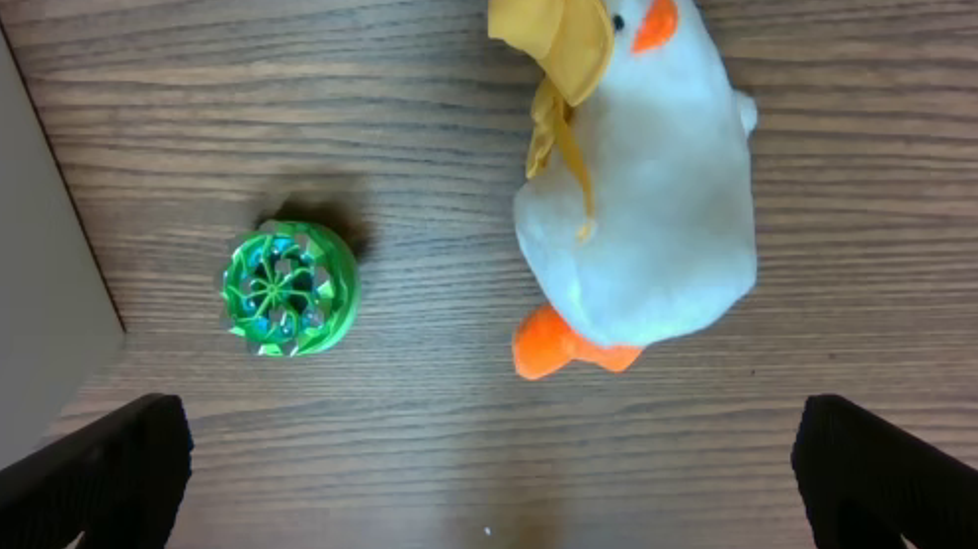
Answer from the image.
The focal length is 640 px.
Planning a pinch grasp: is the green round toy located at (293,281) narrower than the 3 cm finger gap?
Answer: no
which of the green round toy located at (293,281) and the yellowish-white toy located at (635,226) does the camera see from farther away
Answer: the green round toy
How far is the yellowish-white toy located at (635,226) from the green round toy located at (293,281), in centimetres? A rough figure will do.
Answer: about 13 cm
